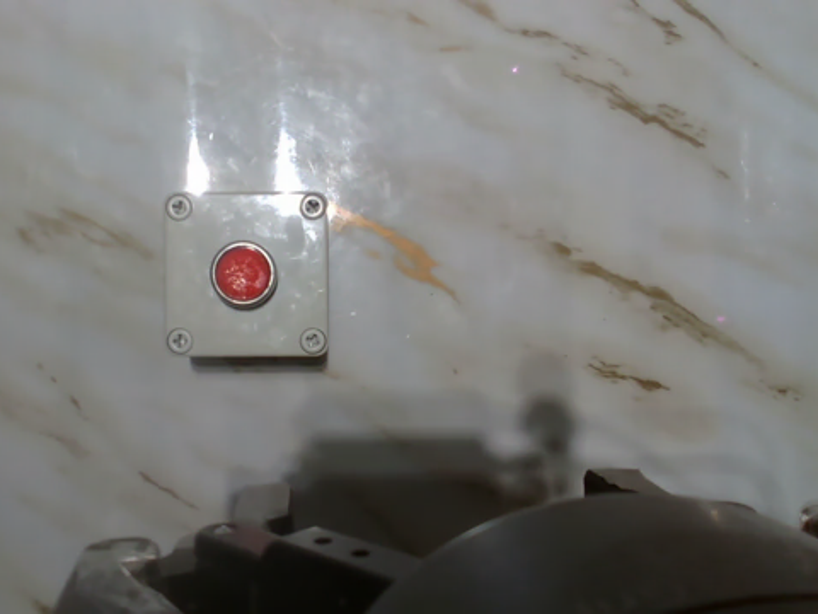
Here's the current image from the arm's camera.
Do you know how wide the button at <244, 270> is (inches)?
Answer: 1 inch
